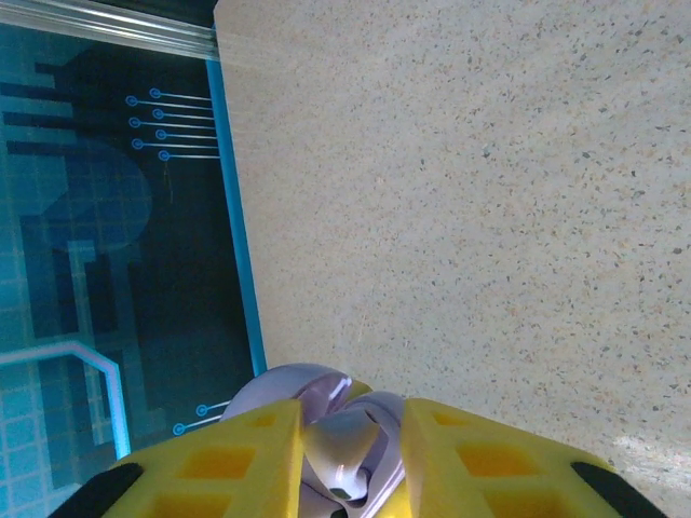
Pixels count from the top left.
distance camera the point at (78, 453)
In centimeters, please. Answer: about 58.5 cm
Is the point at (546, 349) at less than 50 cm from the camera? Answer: yep
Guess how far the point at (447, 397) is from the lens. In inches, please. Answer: about 14.4 in
